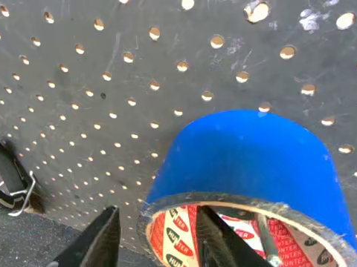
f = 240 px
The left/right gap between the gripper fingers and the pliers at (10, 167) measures 140 millimeters left.
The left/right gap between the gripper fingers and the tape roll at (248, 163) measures 31 millimeters right.
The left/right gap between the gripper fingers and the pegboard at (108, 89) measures 28 millimeters left.
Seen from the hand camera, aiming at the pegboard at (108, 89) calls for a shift up.
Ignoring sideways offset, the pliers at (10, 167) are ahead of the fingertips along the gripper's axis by 109 millimeters.
